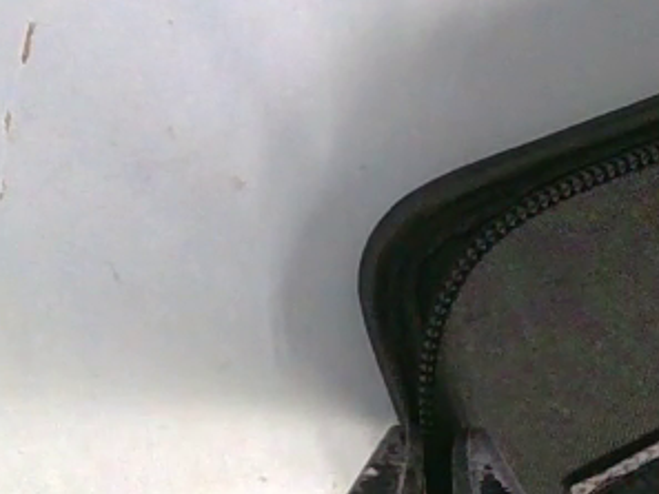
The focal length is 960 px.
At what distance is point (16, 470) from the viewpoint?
5.62 inches

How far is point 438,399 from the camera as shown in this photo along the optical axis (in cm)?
14.6

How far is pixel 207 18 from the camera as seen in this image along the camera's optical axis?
13.2cm

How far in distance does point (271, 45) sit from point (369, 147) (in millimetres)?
20

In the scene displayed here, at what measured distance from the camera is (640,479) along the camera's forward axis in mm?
158

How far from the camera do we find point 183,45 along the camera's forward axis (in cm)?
13.2

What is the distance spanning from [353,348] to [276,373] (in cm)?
1.2

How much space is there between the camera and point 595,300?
0.149 meters

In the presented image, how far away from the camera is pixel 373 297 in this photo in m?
0.143

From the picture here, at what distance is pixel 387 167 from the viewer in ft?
0.467

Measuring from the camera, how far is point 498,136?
14.5cm

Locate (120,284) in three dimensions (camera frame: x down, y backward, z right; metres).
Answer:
(0.006, -0.139, -0.029)

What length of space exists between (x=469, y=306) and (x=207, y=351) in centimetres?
4.0

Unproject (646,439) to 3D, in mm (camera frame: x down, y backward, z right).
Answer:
(33, -157, 55)

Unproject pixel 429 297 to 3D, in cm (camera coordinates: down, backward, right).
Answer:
(0.8, -14.3, 1.5)
